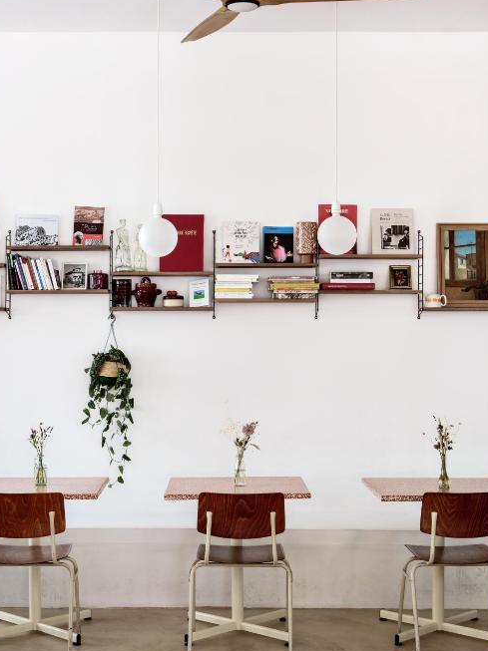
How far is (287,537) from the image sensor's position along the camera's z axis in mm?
4652

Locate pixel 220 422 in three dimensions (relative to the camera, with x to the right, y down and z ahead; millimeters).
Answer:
(-149, 601, 4872)

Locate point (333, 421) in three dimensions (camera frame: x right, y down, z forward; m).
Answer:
(0.56, 0.59, 4.88)

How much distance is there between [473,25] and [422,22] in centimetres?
33

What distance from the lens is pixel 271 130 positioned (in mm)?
4925

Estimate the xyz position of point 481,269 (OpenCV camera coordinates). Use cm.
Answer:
(147, -35, 488)

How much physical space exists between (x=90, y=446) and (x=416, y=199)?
100 inches

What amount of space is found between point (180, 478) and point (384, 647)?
1.46 m

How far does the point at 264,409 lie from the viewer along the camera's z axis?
488 cm

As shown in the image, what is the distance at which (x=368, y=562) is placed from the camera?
15.3ft

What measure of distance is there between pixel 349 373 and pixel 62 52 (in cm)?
270

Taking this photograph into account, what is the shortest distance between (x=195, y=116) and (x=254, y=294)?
118cm

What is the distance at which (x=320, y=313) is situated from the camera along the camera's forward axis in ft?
16.0

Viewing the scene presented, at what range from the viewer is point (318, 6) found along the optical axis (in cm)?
451

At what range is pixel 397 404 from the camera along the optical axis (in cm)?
489

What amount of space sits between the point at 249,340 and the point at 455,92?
2024mm

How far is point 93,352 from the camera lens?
4858mm

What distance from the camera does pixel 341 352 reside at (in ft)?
16.1
